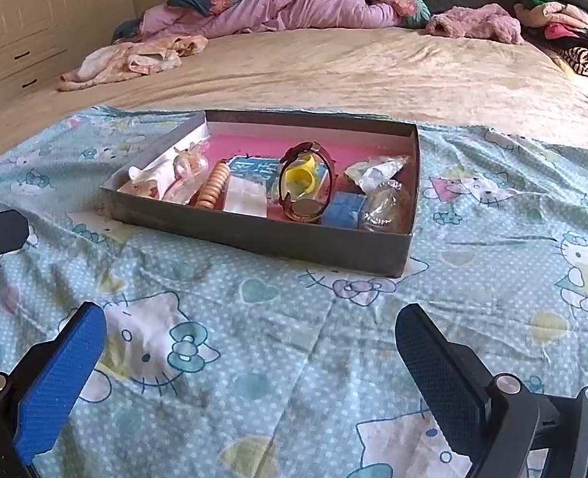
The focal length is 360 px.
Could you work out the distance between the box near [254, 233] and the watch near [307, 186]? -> 10.1 centimeters.
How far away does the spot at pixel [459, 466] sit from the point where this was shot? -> 16.0 centimeters.
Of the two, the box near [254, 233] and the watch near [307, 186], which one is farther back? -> The watch.
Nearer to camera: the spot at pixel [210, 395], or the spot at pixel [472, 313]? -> The spot at pixel [210, 395].
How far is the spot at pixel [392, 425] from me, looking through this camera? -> 18.9 centimeters.
